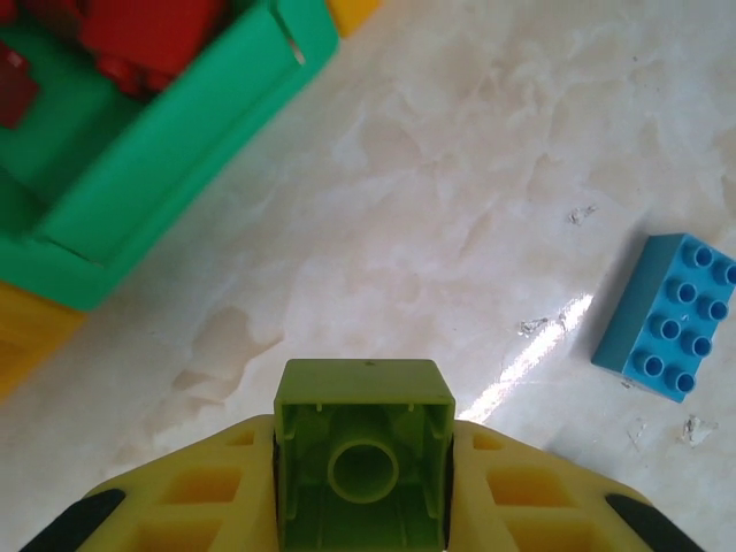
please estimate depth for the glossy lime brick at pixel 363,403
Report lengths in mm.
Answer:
76 millimetres.
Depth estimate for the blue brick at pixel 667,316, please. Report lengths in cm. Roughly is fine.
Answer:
18 centimetres.
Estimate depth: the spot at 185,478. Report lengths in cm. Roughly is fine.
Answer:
7 centimetres.
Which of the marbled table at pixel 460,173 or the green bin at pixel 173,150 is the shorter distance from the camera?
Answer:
The green bin.
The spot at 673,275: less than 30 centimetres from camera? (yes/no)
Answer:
Yes.
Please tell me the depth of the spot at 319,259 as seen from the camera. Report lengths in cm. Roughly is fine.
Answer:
18 centimetres.
